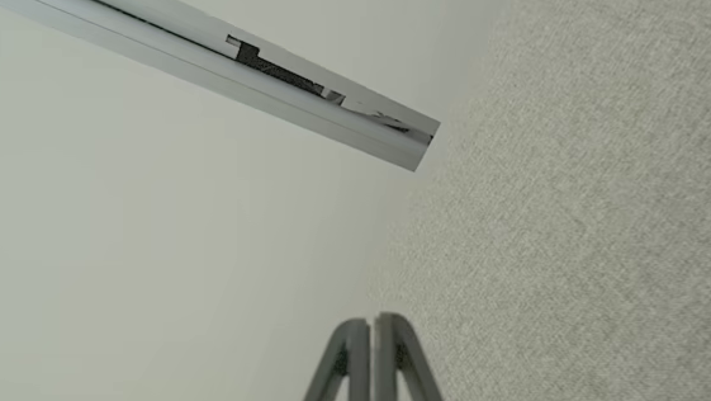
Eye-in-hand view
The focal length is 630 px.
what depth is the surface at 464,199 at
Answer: 32.1 centimeters
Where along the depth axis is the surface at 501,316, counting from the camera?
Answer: 24.3 centimeters
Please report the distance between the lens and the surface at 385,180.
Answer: 75.5 centimeters
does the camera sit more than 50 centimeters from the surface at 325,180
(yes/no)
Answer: yes
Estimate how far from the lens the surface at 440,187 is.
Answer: 35.9 centimeters
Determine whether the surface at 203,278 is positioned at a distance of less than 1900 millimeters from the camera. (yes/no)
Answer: yes
